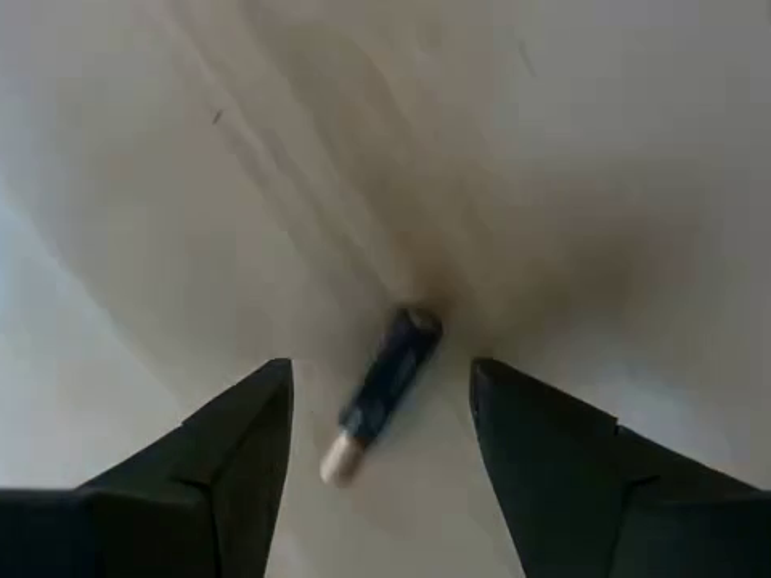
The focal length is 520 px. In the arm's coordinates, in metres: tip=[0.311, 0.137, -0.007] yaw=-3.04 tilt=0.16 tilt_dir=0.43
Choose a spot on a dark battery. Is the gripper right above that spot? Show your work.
Dark battery: at (384, 390)
Where the gripper would land: (390, 384)
Gap right in the picture ≈ -0.001 m
Gap up in the picture ≈ -0.001 m
Picture right, in the arm's axes = (cos(yaw), sin(yaw)) = (cos(-3.04), sin(-3.04)) = (-0.995, -0.101)
Picture up, in the arm's axes = (-sin(yaw), cos(yaw)) = (0.101, -0.995)
Move = gap right · picture right + gap up · picture up = -0.001 · (-0.995, -0.101) + (-0.001) · (0.101, -0.995) = (0.001, 0.001) m
New position = tip + move = (0.311, 0.137) + (0.001, 0.001) = (0.312, 0.138) m
Distance to move = √(0.001² + 0.001²) = 0.001 m
Lined up (within 0.02 m)? 0.001 < 0.02, so yes
